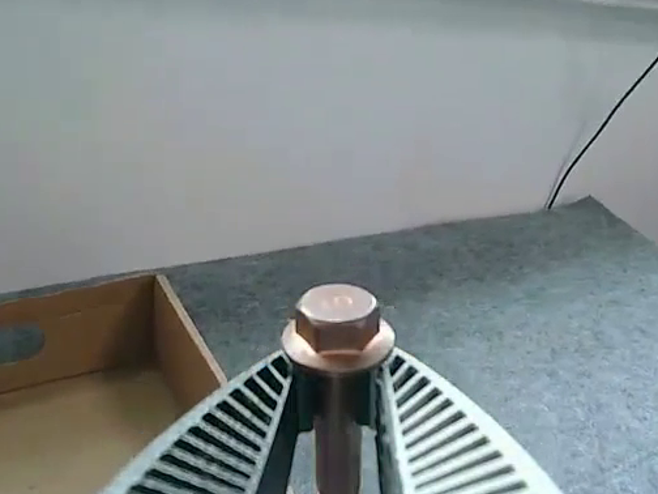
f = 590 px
distance from camera to the copper bolt located at 337,324 in m? 0.103 m
Along the viewing direction, how far away is the surface at 642,311 in m? 0.549 m
How do the surface at 445,411 and the surface at 355,33 compare, which is closer to the camera? The surface at 445,411
Which has the larger distance to the camera, the surface at 431,260 or the surface at 637,405? The surface at 431,260
Could you work out the distance between the copper bolt located at 337,324 and the surface at 431,260 in m? 0.464 m
Work out how far the surface at 264,299 is from the camera's viewpoint. (Unit: m) 0.452 m
What depth would a depth sensor at the camera report for the surface at 208,0 in m? 0.405 m
